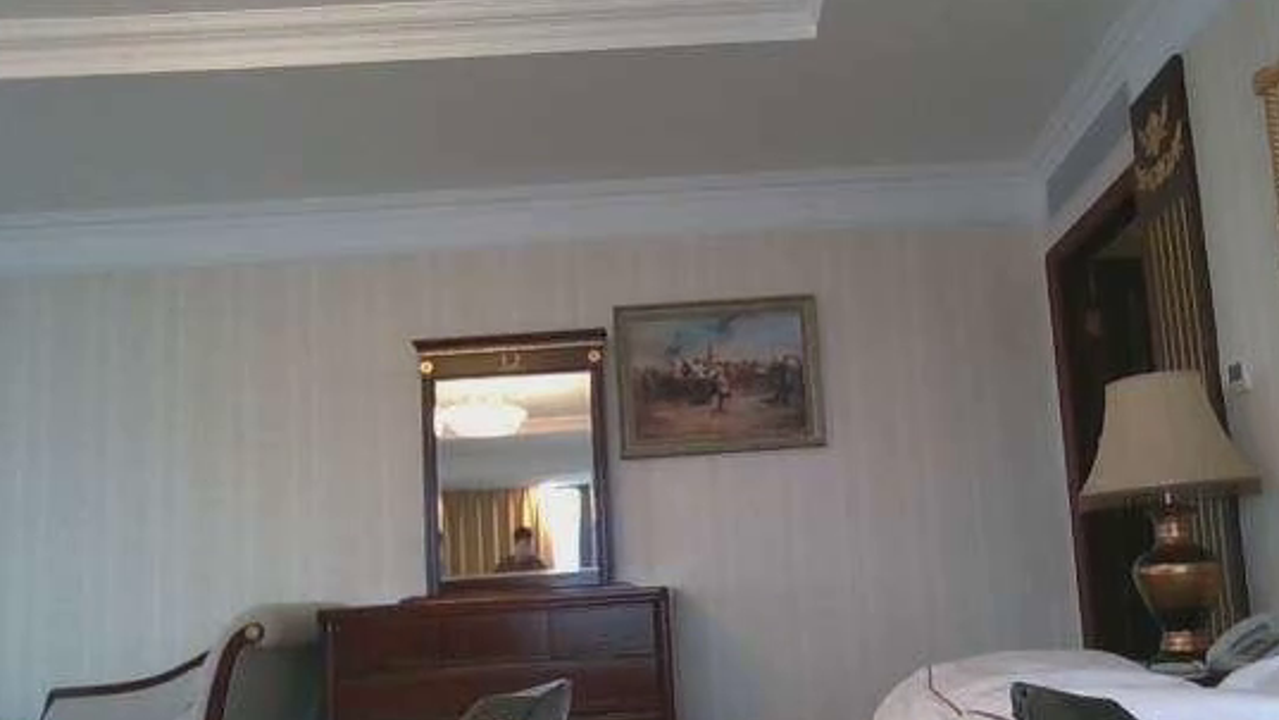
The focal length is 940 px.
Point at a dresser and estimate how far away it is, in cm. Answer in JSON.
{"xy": [501, 659], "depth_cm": 293.8}
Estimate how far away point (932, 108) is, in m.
3.12
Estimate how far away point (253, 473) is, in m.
3.40
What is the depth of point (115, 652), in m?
3.31
